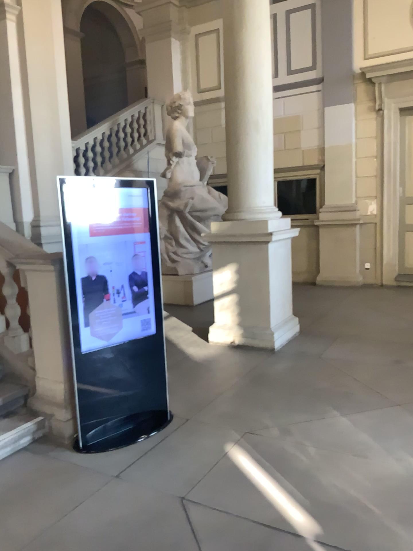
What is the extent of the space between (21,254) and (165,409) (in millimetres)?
1573

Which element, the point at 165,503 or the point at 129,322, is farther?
the point at 129,322

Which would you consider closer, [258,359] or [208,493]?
[208,493]

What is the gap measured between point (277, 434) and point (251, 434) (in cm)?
18

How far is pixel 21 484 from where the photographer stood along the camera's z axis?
8.89ft

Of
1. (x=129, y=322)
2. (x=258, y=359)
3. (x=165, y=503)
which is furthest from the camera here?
(x=258, y=359)

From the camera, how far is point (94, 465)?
2.89m

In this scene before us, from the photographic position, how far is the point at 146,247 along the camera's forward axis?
3381 millimetres

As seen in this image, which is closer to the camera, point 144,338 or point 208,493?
point 208,493

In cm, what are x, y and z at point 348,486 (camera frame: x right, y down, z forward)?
(79, 120, 254)

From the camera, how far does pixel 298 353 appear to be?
494cm

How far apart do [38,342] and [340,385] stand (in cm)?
251

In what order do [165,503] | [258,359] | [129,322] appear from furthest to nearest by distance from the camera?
[258,359] → [129,322] → [165,503]

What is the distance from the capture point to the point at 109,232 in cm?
320

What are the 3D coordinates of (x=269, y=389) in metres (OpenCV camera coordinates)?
(0.55, 1.04, 3.99)

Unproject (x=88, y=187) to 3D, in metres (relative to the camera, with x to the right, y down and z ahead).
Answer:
(-0.81, -0.56, 3.16)

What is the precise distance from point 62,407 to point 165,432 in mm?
764

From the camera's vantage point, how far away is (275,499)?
2455 millimetres

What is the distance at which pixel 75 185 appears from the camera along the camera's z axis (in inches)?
123

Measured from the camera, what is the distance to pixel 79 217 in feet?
10.2

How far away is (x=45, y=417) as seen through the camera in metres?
3.34

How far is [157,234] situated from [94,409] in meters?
1.69

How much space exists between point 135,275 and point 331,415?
5.84 ft
